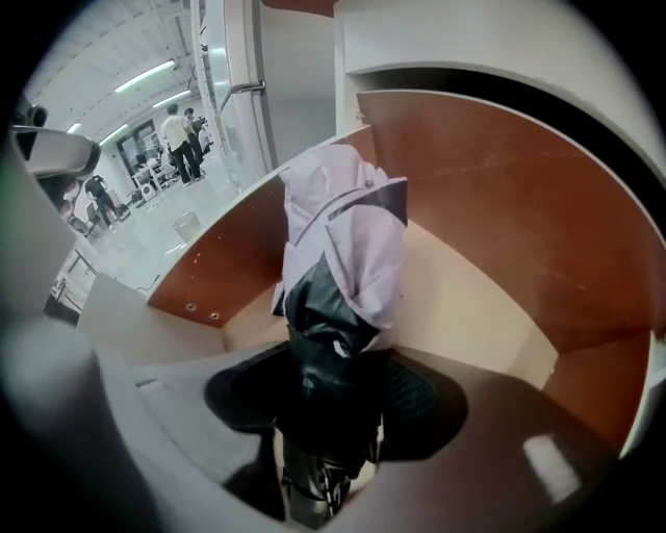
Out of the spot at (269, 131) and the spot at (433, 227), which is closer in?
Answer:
spot at (433, 227)
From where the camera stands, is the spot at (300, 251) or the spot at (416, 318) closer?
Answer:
spot at (300, 251)
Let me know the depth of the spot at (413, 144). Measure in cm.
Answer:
9.7
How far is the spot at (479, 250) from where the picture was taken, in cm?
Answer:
11.2
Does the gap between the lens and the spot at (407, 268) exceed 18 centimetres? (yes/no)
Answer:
No.
